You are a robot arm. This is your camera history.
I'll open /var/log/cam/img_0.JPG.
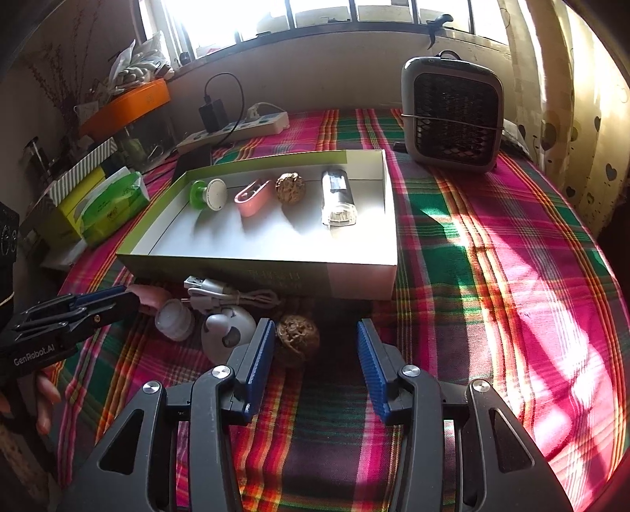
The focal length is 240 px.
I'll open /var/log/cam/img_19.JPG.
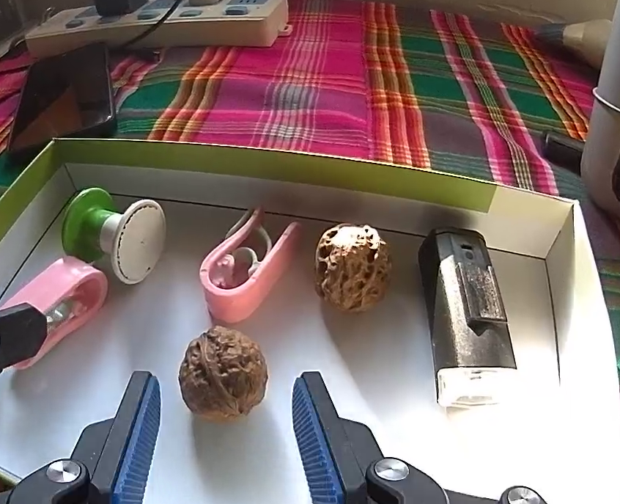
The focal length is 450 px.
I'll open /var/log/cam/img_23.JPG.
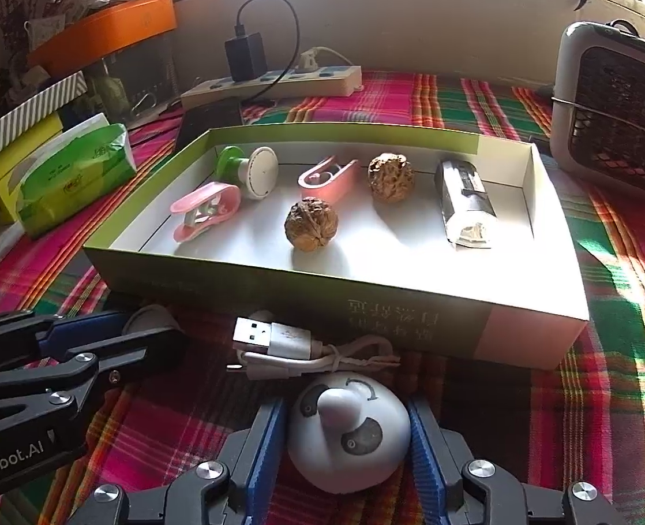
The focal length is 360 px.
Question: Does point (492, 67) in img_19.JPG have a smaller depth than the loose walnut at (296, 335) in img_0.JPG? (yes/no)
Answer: No

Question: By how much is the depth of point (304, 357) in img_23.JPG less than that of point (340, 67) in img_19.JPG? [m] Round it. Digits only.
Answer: 0.19

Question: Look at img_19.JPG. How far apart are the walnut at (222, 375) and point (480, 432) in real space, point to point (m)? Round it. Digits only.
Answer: 0.09

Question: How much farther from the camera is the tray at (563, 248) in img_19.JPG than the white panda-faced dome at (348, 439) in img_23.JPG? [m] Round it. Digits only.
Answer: 0.08

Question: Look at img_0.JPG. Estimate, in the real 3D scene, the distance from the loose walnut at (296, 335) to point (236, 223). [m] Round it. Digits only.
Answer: 0.15

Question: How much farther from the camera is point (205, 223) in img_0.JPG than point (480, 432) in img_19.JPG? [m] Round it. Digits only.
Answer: 0.10

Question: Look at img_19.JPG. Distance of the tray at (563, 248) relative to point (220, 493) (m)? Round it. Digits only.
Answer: 0.16

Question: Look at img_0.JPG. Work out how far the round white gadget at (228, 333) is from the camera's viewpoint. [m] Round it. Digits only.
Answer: 0.13

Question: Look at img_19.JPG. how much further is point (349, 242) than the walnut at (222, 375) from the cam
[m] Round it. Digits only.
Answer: 0.03

